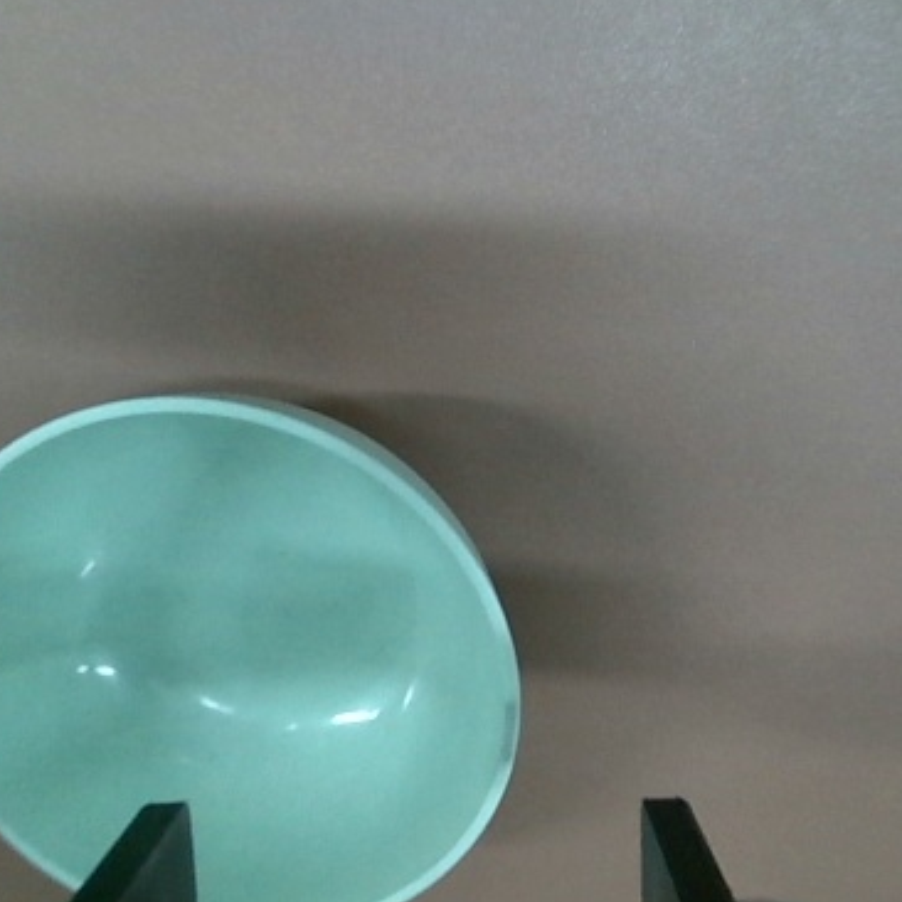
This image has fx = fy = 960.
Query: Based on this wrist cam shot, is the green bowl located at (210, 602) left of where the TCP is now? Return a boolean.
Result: true
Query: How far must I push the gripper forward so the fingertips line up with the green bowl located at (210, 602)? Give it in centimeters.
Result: 9.0 cm
